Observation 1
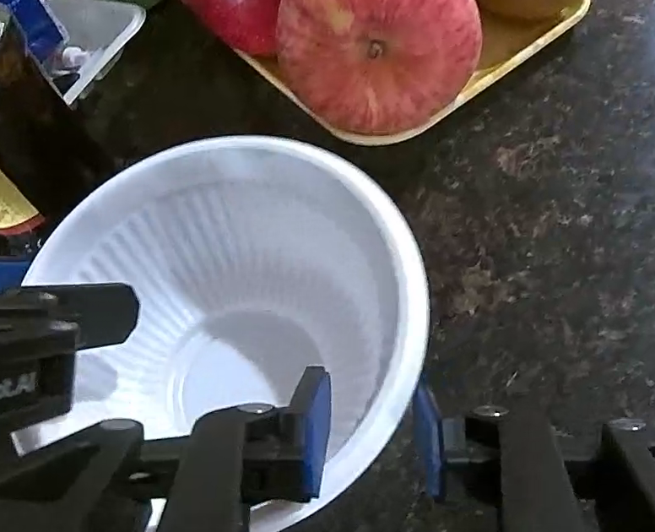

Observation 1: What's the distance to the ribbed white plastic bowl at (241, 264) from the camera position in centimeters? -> 22.4 cm
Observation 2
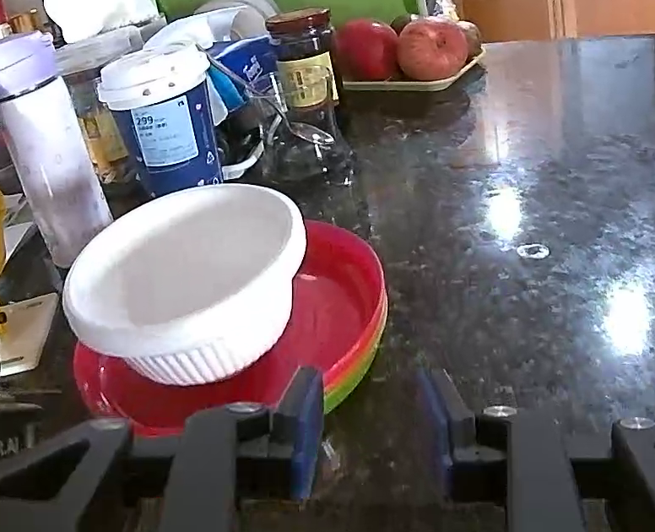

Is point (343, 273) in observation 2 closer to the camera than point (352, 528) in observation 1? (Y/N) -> N
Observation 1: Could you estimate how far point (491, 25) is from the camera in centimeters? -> 27.3 cm
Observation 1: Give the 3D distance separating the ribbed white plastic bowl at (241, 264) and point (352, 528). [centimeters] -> 9.8 cm
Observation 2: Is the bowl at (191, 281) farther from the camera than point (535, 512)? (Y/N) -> Y
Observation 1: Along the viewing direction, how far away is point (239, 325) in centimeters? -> 23.2 cm
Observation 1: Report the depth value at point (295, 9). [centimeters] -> 21.7 cm
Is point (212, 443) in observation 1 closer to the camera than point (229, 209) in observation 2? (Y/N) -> Y
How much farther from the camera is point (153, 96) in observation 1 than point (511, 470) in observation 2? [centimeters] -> 24.4 cm
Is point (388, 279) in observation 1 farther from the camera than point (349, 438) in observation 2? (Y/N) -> N
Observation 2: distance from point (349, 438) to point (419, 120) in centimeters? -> 41.5 cm
